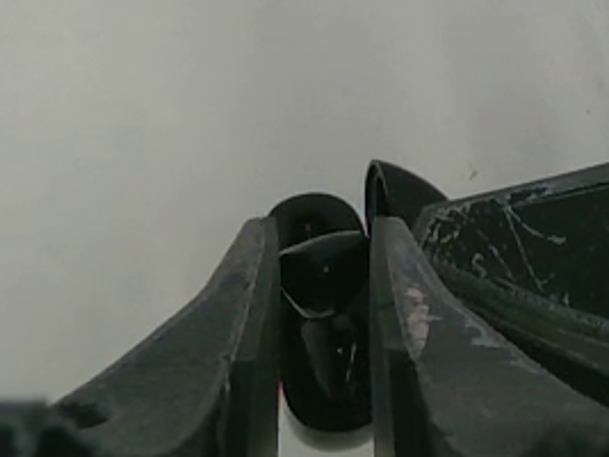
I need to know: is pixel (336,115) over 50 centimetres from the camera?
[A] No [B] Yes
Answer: [A] No
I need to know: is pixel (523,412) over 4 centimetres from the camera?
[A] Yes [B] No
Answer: [A] Yes
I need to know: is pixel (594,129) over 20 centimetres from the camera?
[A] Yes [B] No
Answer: [A] Yes
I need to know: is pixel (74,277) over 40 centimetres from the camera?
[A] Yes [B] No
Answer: [B] No
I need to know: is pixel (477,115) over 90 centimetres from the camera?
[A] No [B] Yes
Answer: [A] No
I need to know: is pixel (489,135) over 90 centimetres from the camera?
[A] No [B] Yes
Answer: [A] No
